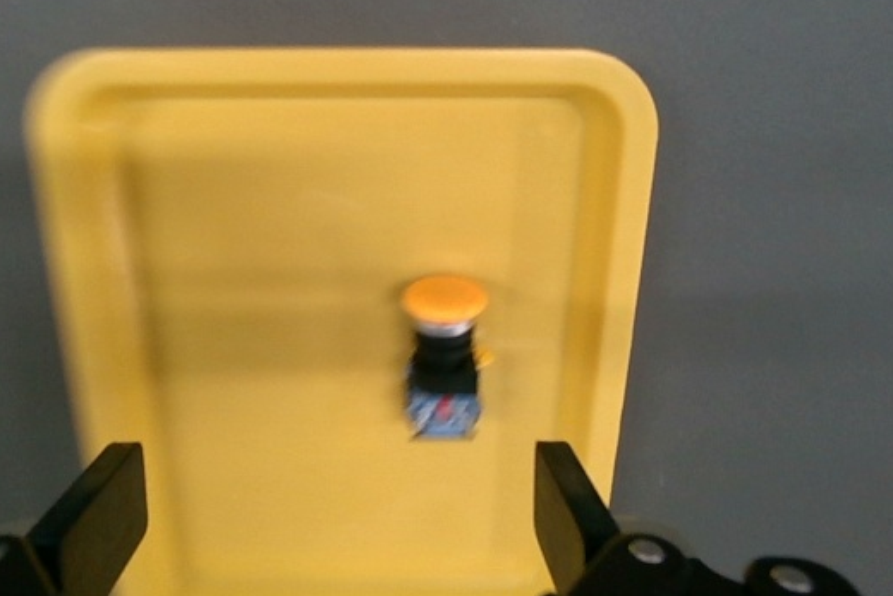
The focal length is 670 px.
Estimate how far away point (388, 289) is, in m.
0.332
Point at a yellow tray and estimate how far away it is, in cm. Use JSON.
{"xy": [246, 203], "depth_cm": 31.8}
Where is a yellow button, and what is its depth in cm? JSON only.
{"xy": [443, 298], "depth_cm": 31.2}
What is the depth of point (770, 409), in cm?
35.3
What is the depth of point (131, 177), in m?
0.314
